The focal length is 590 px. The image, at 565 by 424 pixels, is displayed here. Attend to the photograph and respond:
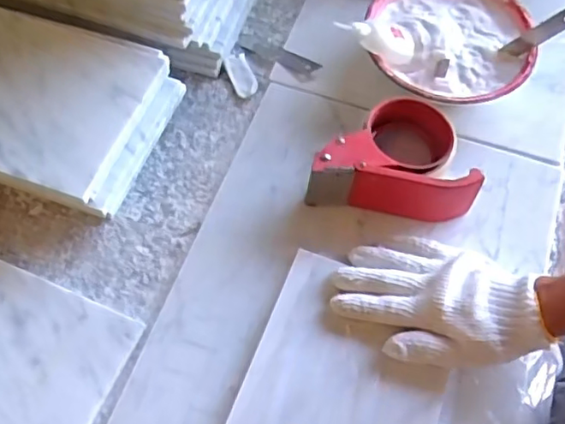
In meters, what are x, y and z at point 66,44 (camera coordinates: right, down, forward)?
(-0.197, -0.153, 0.554)

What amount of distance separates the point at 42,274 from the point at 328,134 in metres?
0.293

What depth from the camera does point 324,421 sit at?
1.510 feet

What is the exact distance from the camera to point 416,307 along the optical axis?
46.8 centimetres

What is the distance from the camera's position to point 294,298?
1.647 ft

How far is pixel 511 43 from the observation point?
57.2 centimetres

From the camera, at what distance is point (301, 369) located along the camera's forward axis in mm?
474

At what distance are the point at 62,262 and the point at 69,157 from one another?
0.331 ft

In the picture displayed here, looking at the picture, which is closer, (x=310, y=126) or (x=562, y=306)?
(x=562, y=306)

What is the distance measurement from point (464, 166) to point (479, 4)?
0.177 meters

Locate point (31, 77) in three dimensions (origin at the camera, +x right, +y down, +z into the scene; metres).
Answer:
(-0.222, -0.119, 0.540)

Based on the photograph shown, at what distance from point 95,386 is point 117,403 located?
25 millimetres

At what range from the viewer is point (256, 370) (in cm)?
47.8

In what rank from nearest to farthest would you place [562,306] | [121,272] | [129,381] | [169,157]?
[562,306] → [129,381] → [121,272] → [169,157]

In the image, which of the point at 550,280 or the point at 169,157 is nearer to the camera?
the point at 550,280

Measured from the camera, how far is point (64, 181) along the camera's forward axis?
0.488 meters

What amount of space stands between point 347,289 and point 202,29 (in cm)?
29.8

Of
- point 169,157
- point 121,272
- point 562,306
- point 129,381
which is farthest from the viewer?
point 169,157

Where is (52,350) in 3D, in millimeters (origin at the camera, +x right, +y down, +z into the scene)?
(-186, 113, 495)

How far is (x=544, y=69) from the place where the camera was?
0.607 meters

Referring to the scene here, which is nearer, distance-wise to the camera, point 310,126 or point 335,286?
point 335,286

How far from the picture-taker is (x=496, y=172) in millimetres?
558

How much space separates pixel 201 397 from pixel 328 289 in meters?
0.132
